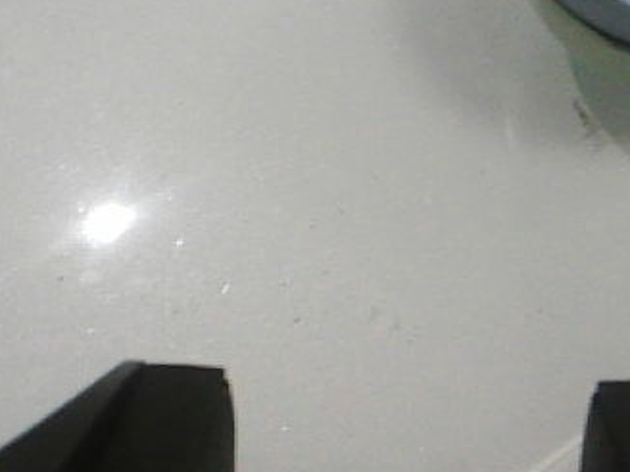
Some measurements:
The depth of the spot at (x=590, y=165) exceeds that of the spot at (x=212, y=398) by 229 mm.
The distance between the lens and the spot at (x=321, y=432) is 321 mm.
In camera coordinates, the spot at (x=506, y=141) has a depth of 349 mm.
Measured from the camera, the spot at (x=563, y=62) is 357 mm away.
Measured from the camera, the spot at (x=484, y=12) is 372 mm away.
From where the picture was taken, the spot at (x=563, y=137) is about 345 mm away.
The spot at (x=484, y=12) and the spot at (x=563, y=62) sit about 39 mm from each other.
The distance from the spot at (x=212, y=398) to the spot at (x=563, y=137) is 264 mm.
